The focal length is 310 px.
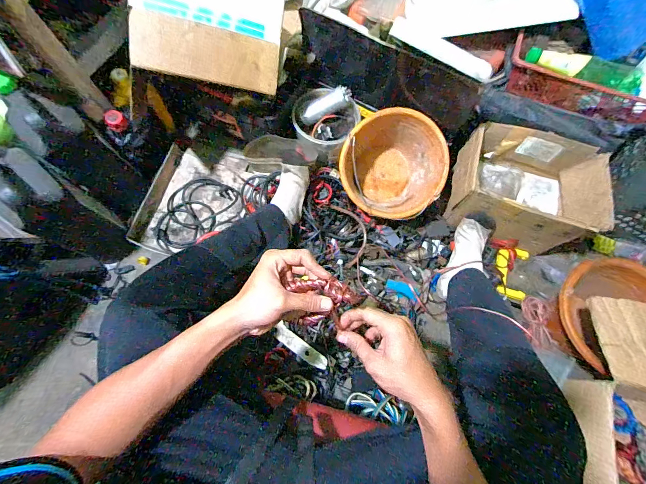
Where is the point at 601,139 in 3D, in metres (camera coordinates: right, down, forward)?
(0.637, -0.234, 0.714)

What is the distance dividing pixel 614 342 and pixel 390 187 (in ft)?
1.92

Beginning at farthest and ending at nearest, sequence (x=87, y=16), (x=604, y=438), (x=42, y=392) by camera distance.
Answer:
1. (x=42, y=392)
2. (x=87, y=16)
3. (x=604, y=438)

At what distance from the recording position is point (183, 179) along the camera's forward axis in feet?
2.93

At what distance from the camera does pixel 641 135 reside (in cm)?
68.7

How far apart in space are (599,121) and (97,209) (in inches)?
46.40

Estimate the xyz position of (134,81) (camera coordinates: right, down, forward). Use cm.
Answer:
(-44.1, -37.5, 73.1)

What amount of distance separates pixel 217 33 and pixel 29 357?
33.11 inches

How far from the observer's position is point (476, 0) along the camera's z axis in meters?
0.70

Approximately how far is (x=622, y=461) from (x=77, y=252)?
1.32m

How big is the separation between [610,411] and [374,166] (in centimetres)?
70.1

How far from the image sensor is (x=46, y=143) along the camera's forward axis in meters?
0.61

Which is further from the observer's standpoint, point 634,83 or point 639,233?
point 639,233

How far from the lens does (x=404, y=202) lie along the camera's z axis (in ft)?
2.63

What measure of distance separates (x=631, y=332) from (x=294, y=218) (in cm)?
72.3

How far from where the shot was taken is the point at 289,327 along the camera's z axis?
725mm

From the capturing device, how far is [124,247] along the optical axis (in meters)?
0.83

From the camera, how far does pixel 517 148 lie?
2.571 feet

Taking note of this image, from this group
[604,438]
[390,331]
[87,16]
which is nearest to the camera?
[390,331]

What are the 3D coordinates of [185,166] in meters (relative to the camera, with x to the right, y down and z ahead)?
(-0.398, -0.219, 0.904)

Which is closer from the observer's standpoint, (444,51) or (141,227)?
(444,51)

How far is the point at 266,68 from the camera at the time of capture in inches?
24.79

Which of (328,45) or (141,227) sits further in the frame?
(141,227)
